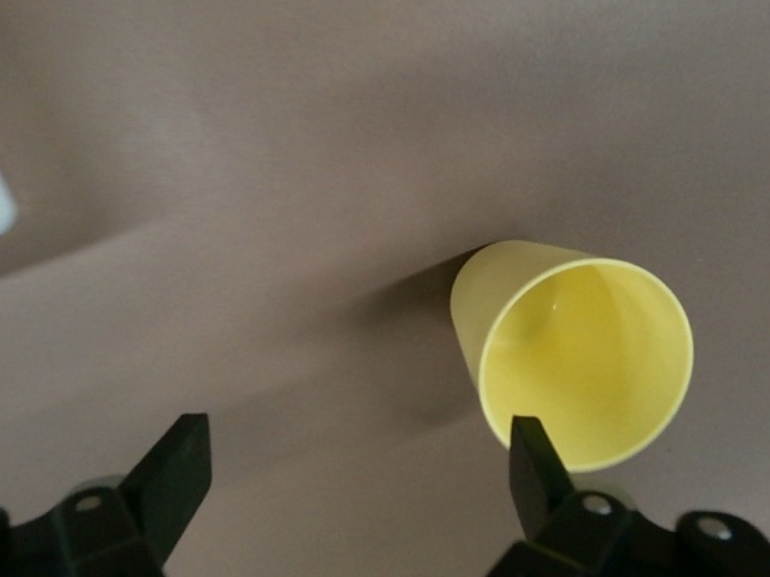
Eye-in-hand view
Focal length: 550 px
In the tool frame, the yellow cup is offset from the fingertips by 4 in to the right, 0 in up and 3 in forward.
